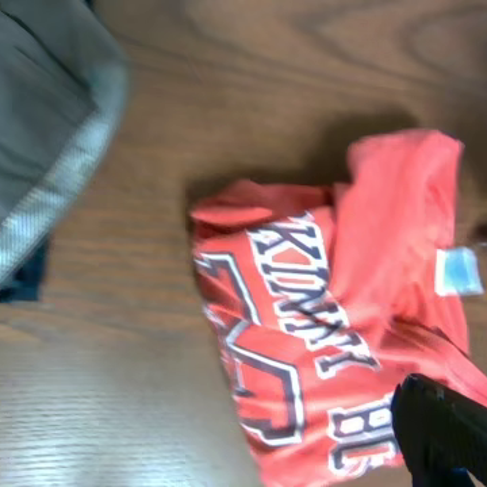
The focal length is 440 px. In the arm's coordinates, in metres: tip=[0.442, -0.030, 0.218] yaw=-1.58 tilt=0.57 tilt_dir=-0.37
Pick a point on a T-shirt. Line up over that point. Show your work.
T-shirt: at (334, 319)
Going straight down, the gripper lands at: (117, 311)
Gap right in the picture ≈ 0.141 m
Gap up in the picture ≈ -0.003 m
Picture right, in the arm's axes = (cos(yaw), sin(yaw)) = (cos(-1.58), sin(-1.58)) = (-0.009, -1.000)
Picture up, in the arm's axes = (-sin(yaw), cos(yaw)) = (1.000, -0.009)
Move = gap right · picture right + gap up · picture up = 0.141 · (-0.009, -1.000) + (-0.003) · (1.000, -0.009) = (-0.004, -0.141) m
New position = tip + move = (0.442, -0.030) + (-0.004, -0.141) = (0.438, -0.171) m
Distance to move = √((-0.004)² + (-0.141)²) = 0.141 m
Lined up before the move (within 0.02 m)? 0.141 ≥ 0.02, so no
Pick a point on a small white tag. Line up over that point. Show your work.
Small white tag: at (457, 276)
Going straight down, the gripper lands at: (117, 311)
Gap right in the picture ≈ 0.252 m
Gap up in the picture ≈ 0.026 m
Picture right, in the arm's axes = (cos(yaw), sin(yaw)) = (cos(-1.58), sin(-1.58)) = (-0.009, -1.000)
Picture up, in the arm's axes = (-sin(yaw), cos(yaw)) = (1.000, -0.009)
Move = gap right · picture right + gap up · picture up = 0.252 · (-0.009, -1.000) + 0.026 · (1.000, -0.009) = (0.024, -0.252) m
New position = tip + move = (0.442, -0.030) + (0.024, -0.252) = (0.466, -0.282) m
Distance to move = √(0.024² + (-0.252)²) = 0.253 m
Lined up before the move (within 0.02 m)? 0.253 ≥ 0.02, so no
